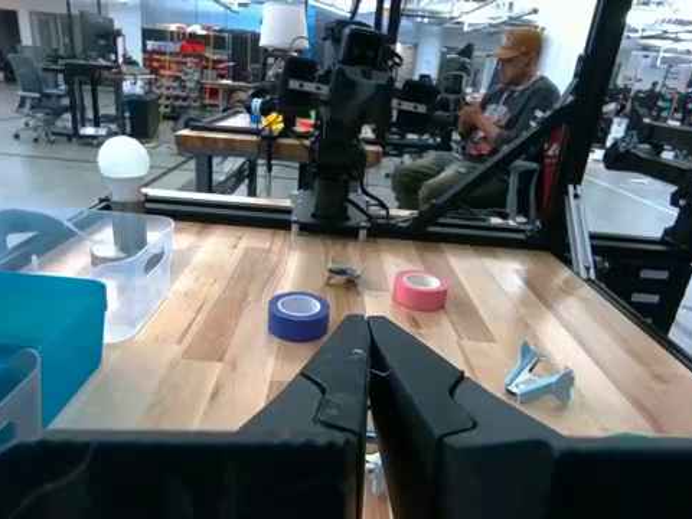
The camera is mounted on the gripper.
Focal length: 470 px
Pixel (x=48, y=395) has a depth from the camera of 311 millimeters.
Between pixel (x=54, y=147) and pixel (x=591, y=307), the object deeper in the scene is pixel (x=54, y=147).
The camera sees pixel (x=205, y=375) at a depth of 390 millimeters.
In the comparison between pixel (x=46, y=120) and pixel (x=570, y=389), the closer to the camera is pixel (x=570, y=389).
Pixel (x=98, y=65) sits 4213 millimeters from the camera.
